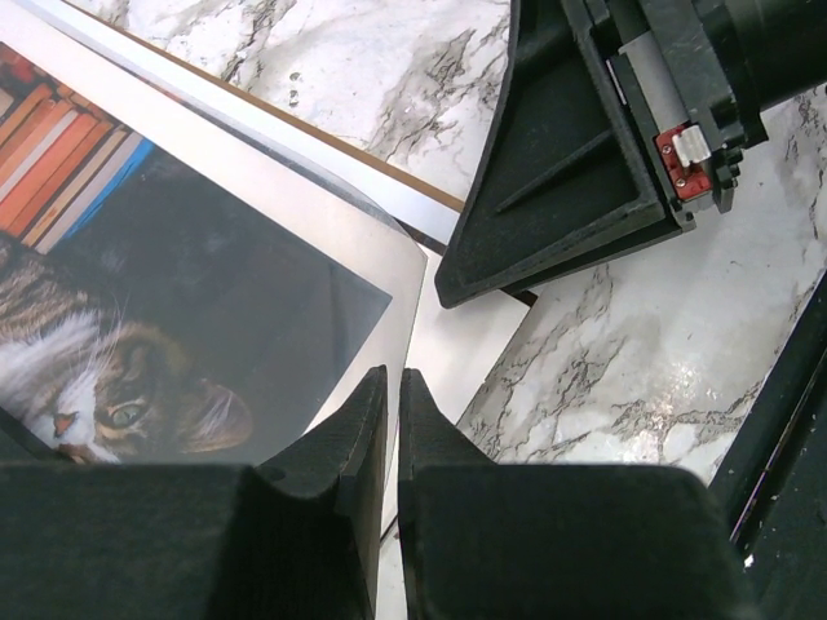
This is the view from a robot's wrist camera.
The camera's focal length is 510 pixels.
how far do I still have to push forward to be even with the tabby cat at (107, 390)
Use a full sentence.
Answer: The approach depth from the fingertips to the tabby cat at (107, 390) is about 38 mm.
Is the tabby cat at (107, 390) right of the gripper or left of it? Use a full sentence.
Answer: From the hand's current position, the tabby cat at (107, 390) is to the left.
